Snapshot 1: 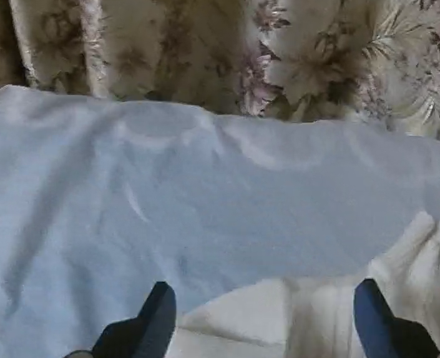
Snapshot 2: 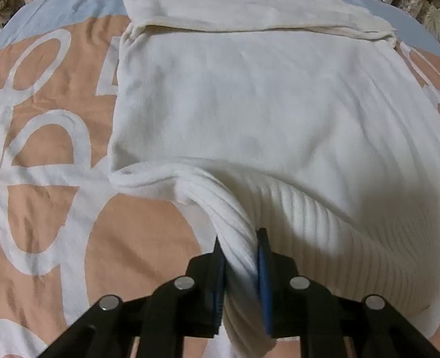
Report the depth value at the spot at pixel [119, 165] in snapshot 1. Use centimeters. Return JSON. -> {"estimate_cm": 26.8}
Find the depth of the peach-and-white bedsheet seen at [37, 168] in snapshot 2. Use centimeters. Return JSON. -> {"estimate_cm": 16.8}
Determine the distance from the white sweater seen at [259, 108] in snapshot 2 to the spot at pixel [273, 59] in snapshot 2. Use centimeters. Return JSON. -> {"estimate_cm": 7.9}
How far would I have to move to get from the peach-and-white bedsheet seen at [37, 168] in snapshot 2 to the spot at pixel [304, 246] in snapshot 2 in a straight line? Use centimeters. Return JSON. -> {"estimate_cm": 21.1}
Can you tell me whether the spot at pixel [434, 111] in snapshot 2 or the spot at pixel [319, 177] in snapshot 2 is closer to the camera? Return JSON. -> {"estimate": "spot at pixel [319, 177] in snapshot 2"}
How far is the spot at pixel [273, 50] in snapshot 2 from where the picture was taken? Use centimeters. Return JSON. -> {"estimate_cm": 24.4}
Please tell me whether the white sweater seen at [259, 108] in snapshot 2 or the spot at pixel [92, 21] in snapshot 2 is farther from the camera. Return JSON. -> {"estimate": "spot at pixel [92, 21] in snapshot 2"}
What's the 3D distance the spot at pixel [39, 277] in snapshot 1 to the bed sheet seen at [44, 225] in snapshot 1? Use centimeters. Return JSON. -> {"estimate_cm": 3.6}
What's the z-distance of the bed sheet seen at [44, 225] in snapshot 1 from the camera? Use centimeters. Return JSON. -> {"estimate_cm": 23.1}
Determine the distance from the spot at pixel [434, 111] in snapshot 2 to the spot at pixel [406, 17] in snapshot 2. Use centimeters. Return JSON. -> {"estimate_cm": 45.3}
